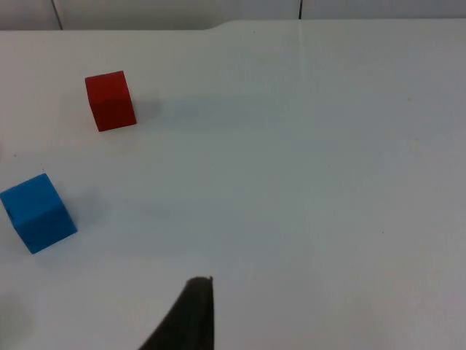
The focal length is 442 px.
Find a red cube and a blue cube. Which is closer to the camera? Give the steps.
Red cube: at (110, 101), depth ≈ 53.6 cm
Blue cube: at (38, 213), depth ≈ 42.8 cm
Comparison: 42.8 < 53.6
Answer: blue cube
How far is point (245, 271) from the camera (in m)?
0.435
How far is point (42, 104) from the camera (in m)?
0.605
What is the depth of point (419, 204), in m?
0.482
